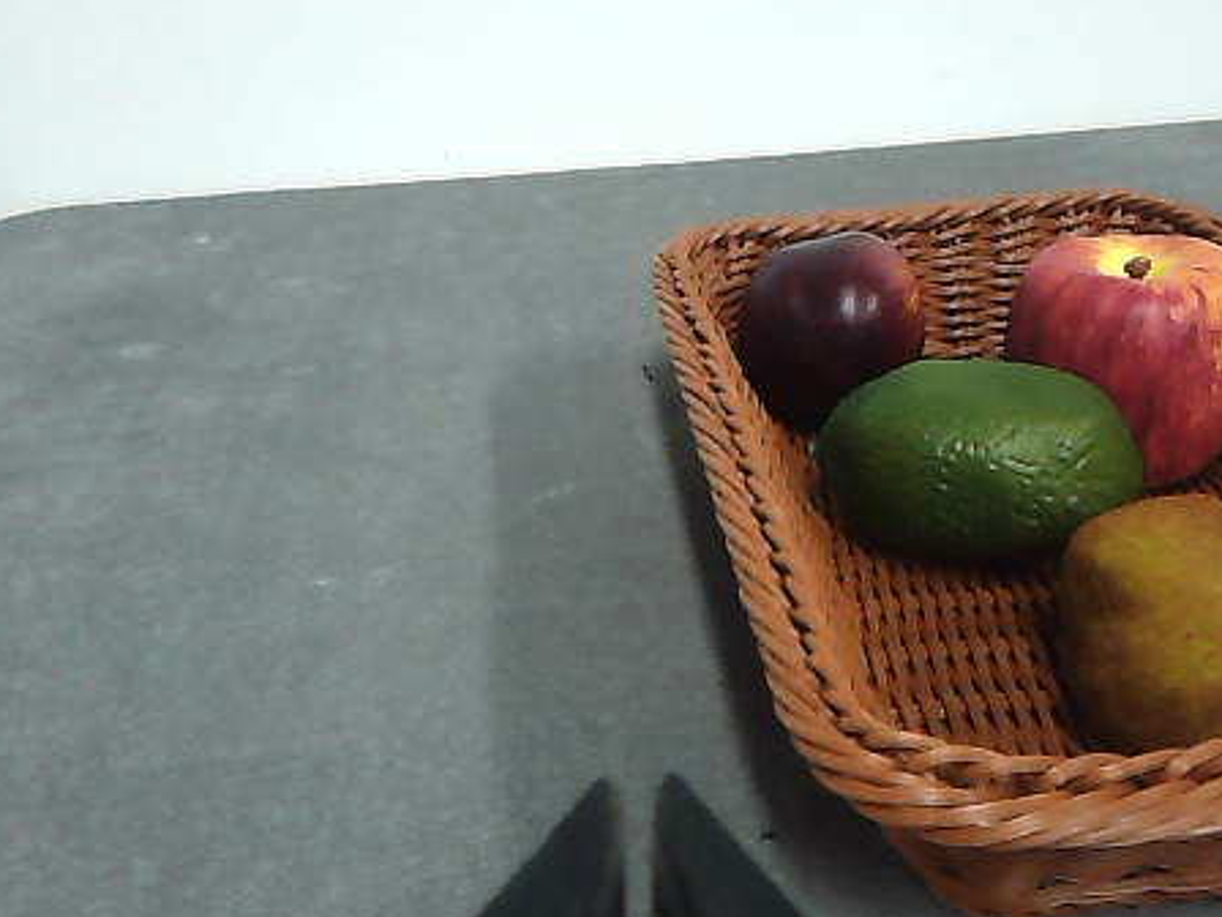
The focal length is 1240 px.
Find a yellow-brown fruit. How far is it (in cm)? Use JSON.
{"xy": [1201, 618], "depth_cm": 25.5}
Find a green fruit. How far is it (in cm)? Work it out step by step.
Position in the image: (980, 451)
Opposite edges: (816, 461), (1141, 461)
Size in pixels = 1141 - 816 = 325 px
True size ≈ 8.5 cm
Depth = focal length × true size / size in pixels = 1240 × 8.5 / 325 = 32.4 cm
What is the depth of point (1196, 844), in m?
0.22
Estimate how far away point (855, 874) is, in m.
0.27
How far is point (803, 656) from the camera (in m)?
0.23
